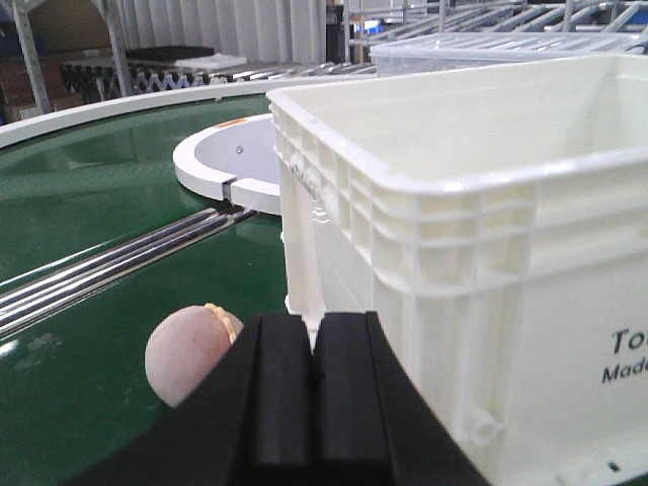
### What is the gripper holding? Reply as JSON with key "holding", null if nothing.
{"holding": null}

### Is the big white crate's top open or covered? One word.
Open

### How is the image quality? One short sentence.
The image is somewhat soft and grainy, with a bright, washed-out look.

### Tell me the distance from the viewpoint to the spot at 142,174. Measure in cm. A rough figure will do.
About 97 cm.

